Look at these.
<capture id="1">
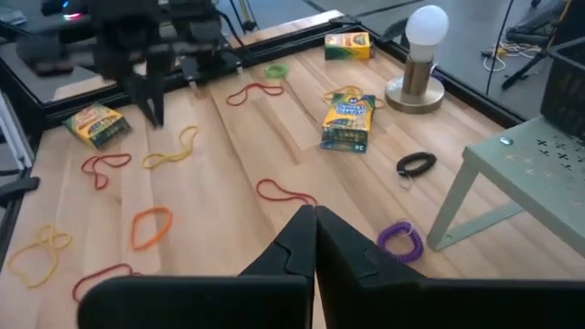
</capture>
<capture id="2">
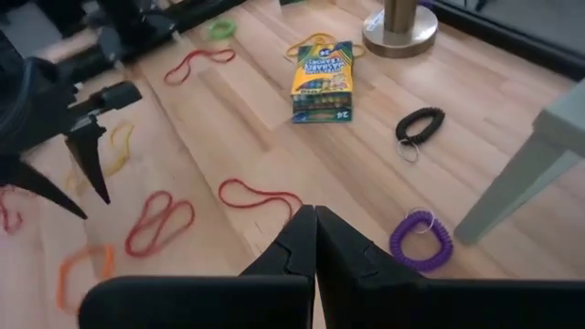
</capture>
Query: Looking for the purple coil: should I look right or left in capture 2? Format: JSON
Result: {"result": "right"}
